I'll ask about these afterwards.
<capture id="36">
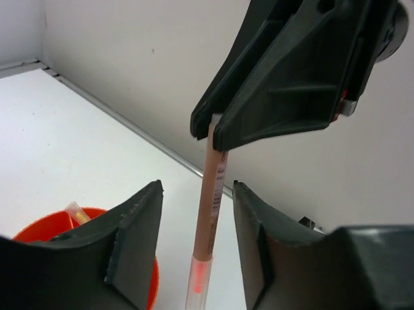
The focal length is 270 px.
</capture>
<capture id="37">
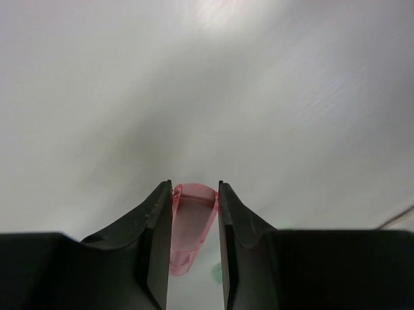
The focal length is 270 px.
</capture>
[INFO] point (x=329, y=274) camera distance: 30 mm
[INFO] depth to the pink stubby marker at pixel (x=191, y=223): 153 mm
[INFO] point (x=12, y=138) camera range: 195 mm
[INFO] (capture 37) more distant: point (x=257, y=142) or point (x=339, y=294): point (x=257, y=142)
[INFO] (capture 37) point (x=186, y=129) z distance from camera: 195 mm
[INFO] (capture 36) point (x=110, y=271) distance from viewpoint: 73 mm
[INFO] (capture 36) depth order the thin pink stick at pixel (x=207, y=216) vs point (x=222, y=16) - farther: point (x=222, y=16)
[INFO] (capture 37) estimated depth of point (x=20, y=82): 180 mm
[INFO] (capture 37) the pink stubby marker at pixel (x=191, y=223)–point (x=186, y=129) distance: 72 mm
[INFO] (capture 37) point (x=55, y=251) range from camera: 37 mm
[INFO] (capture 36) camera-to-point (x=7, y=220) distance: 343 mm
